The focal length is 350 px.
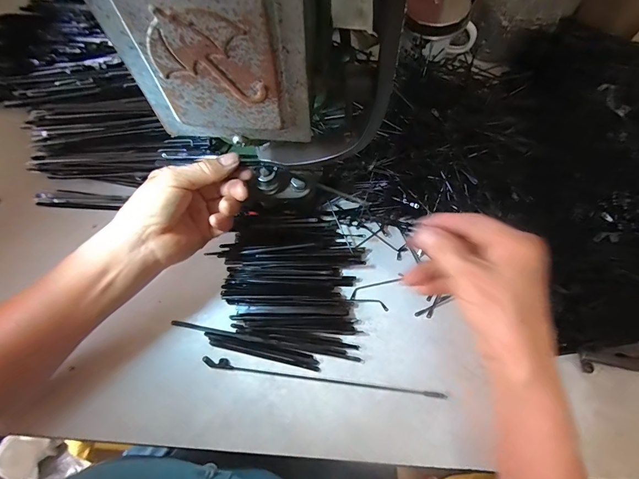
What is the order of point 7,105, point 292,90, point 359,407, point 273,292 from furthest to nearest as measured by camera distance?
point 7,105 > point 273,292 > point 359,407 > point 292,90

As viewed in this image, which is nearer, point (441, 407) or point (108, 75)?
point (441, 407)

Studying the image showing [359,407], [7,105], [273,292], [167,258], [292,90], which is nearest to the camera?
[292,90]

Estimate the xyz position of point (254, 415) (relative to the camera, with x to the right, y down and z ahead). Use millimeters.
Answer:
(-54, 147, 290)

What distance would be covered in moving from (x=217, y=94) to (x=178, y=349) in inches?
9.15

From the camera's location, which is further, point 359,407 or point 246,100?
point 359,407

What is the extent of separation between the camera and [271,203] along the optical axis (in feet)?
1.16

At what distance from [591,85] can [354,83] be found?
0.801ft

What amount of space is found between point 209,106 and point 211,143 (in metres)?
0.17

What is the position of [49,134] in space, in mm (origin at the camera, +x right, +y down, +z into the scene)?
(-274, -107, 352)

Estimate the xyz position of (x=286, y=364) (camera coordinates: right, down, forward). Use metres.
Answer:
(-0.029, 0.110, 0.304)

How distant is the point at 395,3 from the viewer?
14.9 centimetres

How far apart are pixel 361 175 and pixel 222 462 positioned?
0.27 metres

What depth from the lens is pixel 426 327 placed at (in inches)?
12.42

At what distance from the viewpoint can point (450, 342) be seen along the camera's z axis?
308 mm

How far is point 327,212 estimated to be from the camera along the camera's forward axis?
35.4 centimetres

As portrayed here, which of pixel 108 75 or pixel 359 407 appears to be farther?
pixel 108 75

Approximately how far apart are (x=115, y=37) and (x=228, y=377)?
10.10 inches

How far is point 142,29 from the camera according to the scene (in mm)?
143

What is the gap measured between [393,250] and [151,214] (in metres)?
0.22

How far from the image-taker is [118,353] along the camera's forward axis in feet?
1.03

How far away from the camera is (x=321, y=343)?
1.019ft

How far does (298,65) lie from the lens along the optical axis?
16.2 centimetres
